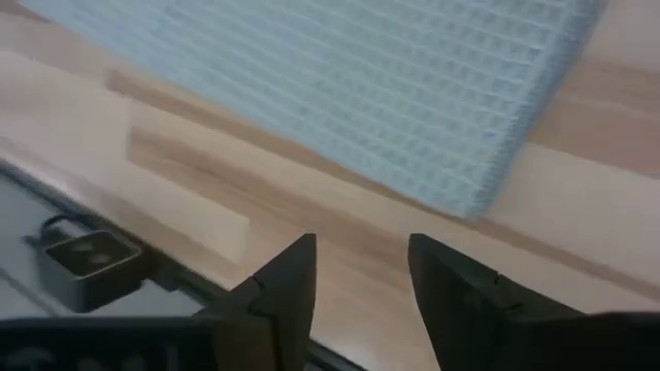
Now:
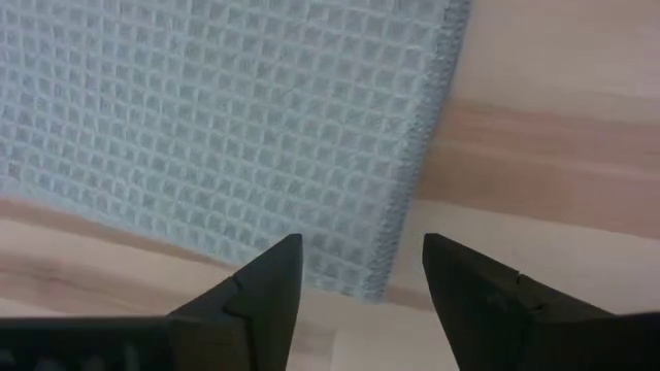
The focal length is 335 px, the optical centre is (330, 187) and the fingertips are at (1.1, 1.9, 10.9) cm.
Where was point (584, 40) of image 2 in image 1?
out of view
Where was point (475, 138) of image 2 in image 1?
[595, 94]
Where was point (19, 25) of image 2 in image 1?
out of view
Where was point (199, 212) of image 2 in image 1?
[343, 125]
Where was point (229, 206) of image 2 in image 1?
[368, 126]
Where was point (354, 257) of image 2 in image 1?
[466, 173]
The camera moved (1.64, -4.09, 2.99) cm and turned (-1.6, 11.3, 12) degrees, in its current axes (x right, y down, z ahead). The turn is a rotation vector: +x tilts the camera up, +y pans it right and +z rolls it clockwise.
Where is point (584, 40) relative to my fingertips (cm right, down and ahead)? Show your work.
Same point in image 1: out of view, so can't triangulate
Estimated depth ≈ 10.1 cm
Right of the camera ≈ 7.8 cm
Down from the camera ≈ -4.5 cm
From the fingertips = (right, down, depth) − fingertips = (7.8, -4.5, 10.1) − (1.1, 1.9, 10.9) = (6.7, -6.4, -0.8) cm
Would closing now pinch that exact spot? no
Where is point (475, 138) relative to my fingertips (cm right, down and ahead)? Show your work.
Same point in image 1: (595, 94)
Lens distortion: small
Without the rotation = (595, 94) rotated by (1.6, -11.3, -12) degrees = (481, 54)
Disparity in y = 54 − 138 = -84 px
Pixels from centre = 54 − 187 = -133 px
Depth = (focal length × move down − pixels from centre × move ahead) / disparity = (335 × (-4.09) − (-133) × 2.99) / (-84) = (-1370.15 − (-397.67)) / (-84) = -972.48 / (-84) = 11.6 cm
Right of the camera = (x − centre x) × depth / focal length = (475 − 330) × 11.6 / 335 = 5.0 cm
Down from the camera = (y − centre y) × depth / focal length = (138 − 187) × 11.6 / 335 = -1.7 cm
From the fingertips = (right, down, depth) − fingertips = (5.0, -1.7, 11.6) − (1.1, 1.9, 10.9) = (3.9, -3.6, 0.7) cm
Would closing now pinch that exact spot? no
